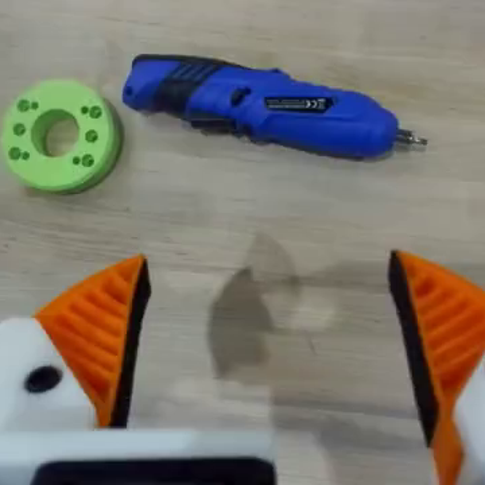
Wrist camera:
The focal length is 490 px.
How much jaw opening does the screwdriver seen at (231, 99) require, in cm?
5.0
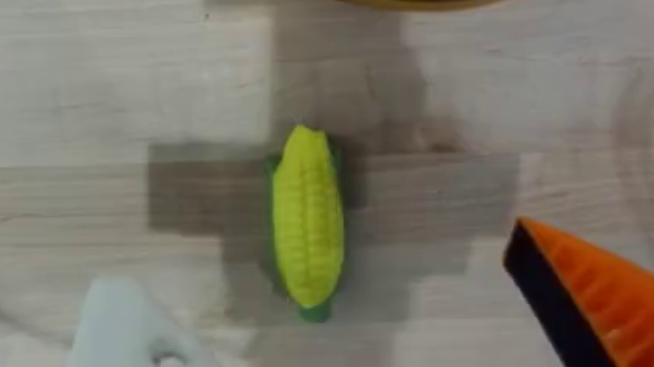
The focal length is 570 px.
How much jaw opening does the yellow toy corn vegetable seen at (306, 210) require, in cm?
3.2
